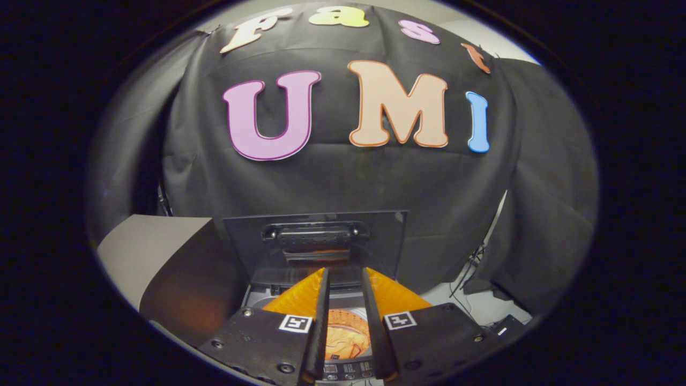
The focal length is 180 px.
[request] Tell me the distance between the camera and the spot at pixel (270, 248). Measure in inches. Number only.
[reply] 12.2
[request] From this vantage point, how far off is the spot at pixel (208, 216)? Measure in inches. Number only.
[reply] 19.8
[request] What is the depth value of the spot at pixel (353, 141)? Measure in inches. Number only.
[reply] 18.8
